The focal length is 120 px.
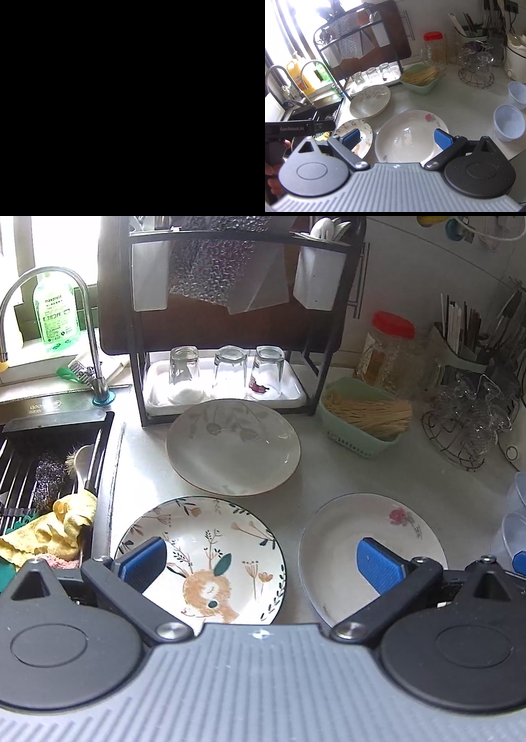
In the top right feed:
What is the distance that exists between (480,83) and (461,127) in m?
0.228

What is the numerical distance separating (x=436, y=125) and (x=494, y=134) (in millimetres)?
188

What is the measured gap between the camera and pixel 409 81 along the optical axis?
45.3 cm

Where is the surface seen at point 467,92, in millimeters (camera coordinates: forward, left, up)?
(386, -269, 46)

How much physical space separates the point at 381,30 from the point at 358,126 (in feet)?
1.186

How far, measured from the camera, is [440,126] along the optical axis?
0.312m

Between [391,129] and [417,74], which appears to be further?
[417,74]

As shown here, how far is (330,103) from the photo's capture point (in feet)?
2.057

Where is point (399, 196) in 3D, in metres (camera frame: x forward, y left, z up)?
(0.037, -0.001, -0.035)

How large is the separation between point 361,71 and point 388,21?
0.277 m

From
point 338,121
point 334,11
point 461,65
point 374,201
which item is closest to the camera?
point 374,201

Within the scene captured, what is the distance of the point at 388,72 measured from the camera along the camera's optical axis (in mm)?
529

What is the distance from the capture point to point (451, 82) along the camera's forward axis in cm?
44.7

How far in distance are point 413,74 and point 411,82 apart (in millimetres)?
34

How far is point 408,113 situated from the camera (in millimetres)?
367

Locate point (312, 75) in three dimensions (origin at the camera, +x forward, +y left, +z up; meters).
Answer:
(0.704, 0.611, 0.221)

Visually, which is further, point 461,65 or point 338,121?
point 338,121

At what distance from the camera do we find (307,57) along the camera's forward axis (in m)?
0.657

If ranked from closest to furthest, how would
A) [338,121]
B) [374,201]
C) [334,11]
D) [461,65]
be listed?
[374,201]
[334,11]
[461,65]
[338,121]

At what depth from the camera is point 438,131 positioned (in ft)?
0.391

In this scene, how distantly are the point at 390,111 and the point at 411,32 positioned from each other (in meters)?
0.366

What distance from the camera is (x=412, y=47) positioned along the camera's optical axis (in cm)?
54.7

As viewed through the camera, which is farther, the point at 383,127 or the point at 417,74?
the point at 417,74
